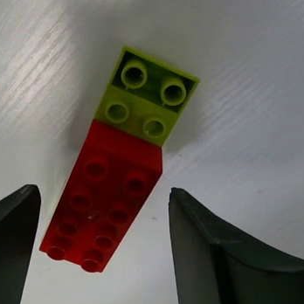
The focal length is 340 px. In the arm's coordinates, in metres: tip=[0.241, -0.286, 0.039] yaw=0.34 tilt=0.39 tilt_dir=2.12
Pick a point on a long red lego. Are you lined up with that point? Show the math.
Long red lego: pixel (105, 205)
Spot straight below the gripper: (99, 194)
Error right in the image: about 0.004 m
Error up in the image: about 0.003 m
Image right, in the arm's axes = (cos(yaw), sin(yaw)) = (cos(0.34), sin(0.34)) = (0.943, 0.333)
Image up, in the arm's axes = (-sin(yaw), cos(yaw)) = (-0.333, 0.943)
Move = error right * image right + error up * image up = 0.004 * (0.943, 0.333) + 0.003 * (-0.333, 0.943) = (0.003, 0.004) m
Goal = tip + move = (0.241, -0.286) + (0.003, 0.004) = (0.244, -0.282) m
Length of the move = sqrt(0.003^2 + 0.004^2) = 0.005 m
Lined up (within 0.02 m)? 0.005 < 0.02, so yes
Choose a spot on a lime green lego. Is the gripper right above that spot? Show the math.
Lime green lego: pixel (148, 93)
Spot straight below the gripper: (99, 194)
Error right in the image: about 0.019 m
Error up in the image: about 0.044 m
Image right, in the arm's axes = (cos(yaw), sin(yaw)) = (cos(0.34), sin(0.34)) = (0.943, 0.333)
Image up, in the arm's axes = (-sin(yaw), cos(yaw)) = (-0.333, 0.943)
Move = error right * image right + error up * image up = 0.019 * (0.943, 0.333) + 0.044 * (-0.333, 0.943) = (0.003, 0.048) m
Goal = tip + move = (0.241, -0.286) + (0.003, 0.048) = (0.244, -0.238) m
Length of the move = sqrt(0.003^2 + 0.048^2) = 0.048 m
Lined up (within 0.02 m)? 0.048 >= 0.02, so no
